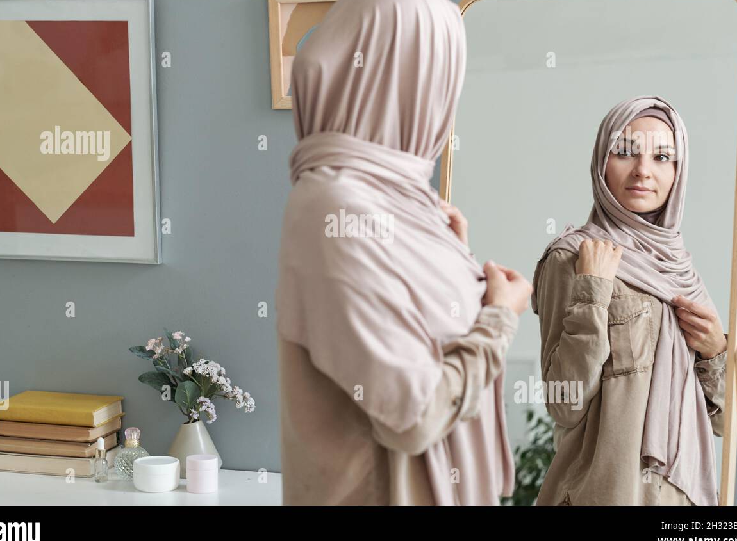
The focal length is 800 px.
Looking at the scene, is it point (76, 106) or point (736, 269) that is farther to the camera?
point (76, 106)

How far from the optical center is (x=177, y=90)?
2.28m

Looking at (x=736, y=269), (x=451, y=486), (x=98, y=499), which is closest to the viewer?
(x=451, y=486)

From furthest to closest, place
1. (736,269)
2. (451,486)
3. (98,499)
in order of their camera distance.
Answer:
1. (98,499)
2. (736,269)
3. (451,486)

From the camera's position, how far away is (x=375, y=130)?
39.5 inches

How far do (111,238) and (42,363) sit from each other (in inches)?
18.2

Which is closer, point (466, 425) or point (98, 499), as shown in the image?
point (466, 425)

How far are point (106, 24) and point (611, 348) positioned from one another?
1.66 m

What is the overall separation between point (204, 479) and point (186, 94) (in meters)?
1.07

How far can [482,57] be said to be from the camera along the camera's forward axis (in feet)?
5.98

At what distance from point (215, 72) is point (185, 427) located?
100 cm

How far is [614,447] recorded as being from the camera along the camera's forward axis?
61.5 inches

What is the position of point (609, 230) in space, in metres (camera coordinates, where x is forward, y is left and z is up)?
(1.65, -0.49, 0.08)

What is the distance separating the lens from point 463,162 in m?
1.84

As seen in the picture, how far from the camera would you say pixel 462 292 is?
40.7 inches

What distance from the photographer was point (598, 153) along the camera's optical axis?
170 cm

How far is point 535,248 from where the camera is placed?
176cm

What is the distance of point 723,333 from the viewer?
164 centimetres

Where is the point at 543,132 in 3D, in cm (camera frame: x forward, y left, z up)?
(178, -39, 31)

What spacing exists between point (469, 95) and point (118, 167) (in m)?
1.09

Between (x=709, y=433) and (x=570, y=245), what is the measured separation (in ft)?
1.55

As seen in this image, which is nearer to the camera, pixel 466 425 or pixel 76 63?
pixel 466 425

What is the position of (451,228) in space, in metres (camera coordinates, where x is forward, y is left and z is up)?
(1.22, -0.13, 0.06)
